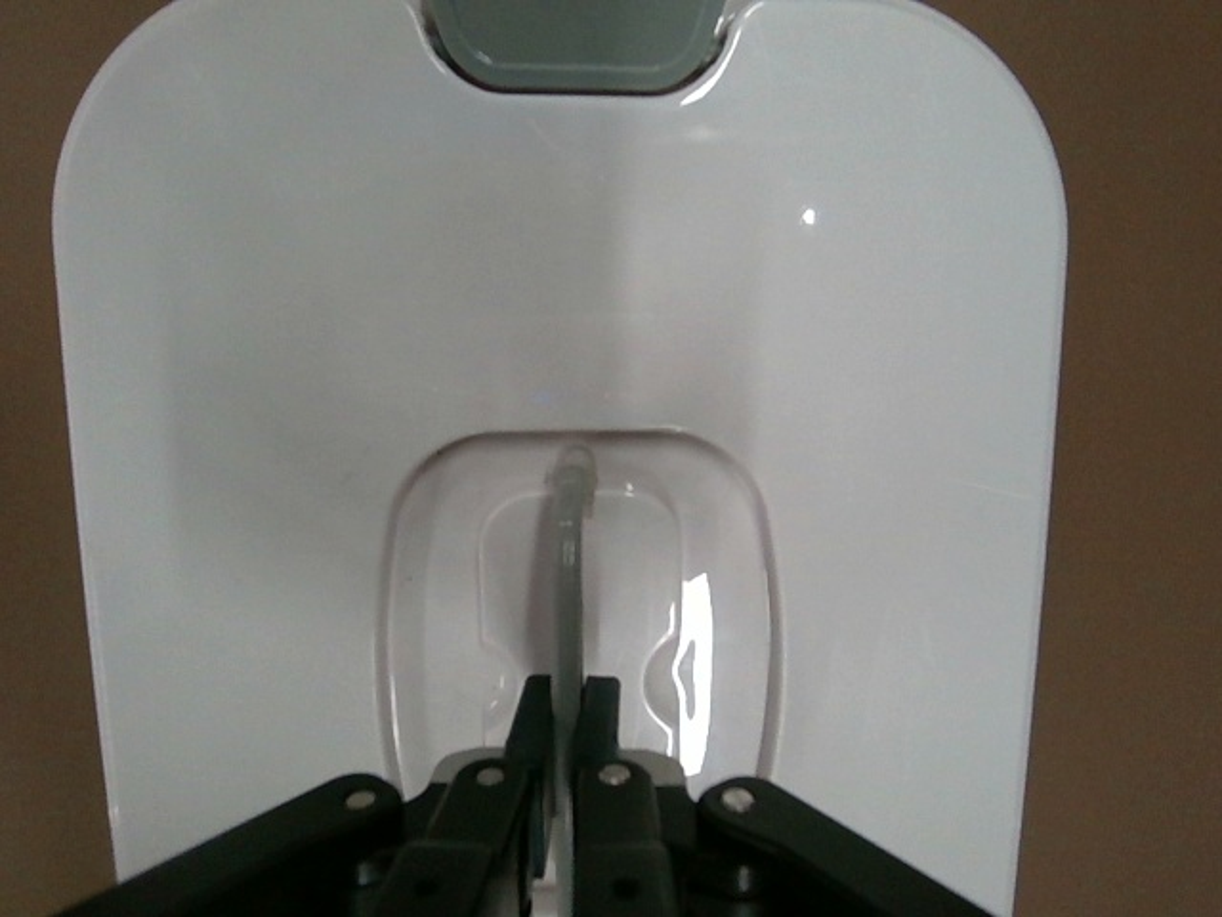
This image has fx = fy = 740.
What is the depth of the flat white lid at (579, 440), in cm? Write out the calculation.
True size: about 25.2 cm
Opposite edges: (70, 418), (1050, 462)
Apparent size = sqrt((1050 - 70)^2 + (462 - 418)^2) = 981 px
Depth = focal length * true size / apparent size = 740 * 25.2 / 981 = 19.0 cm
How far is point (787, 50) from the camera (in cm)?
17.3
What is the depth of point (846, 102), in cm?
17.6
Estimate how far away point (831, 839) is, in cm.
10.1
